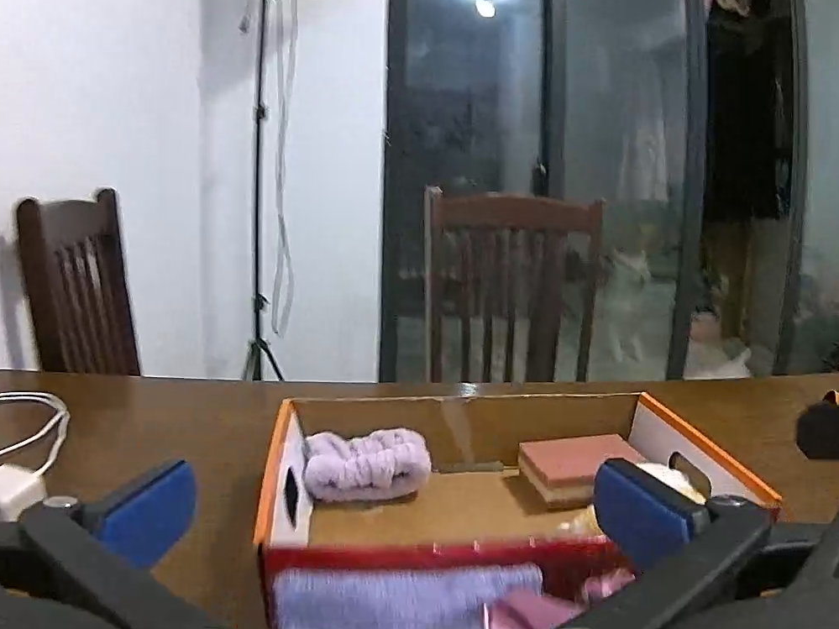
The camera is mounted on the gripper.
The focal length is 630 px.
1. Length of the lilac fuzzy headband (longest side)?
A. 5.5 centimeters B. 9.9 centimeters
B
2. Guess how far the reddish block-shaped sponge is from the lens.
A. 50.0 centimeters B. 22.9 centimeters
A
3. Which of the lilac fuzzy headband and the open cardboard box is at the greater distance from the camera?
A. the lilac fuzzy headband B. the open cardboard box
A
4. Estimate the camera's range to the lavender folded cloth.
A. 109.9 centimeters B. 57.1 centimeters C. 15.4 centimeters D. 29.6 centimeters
D
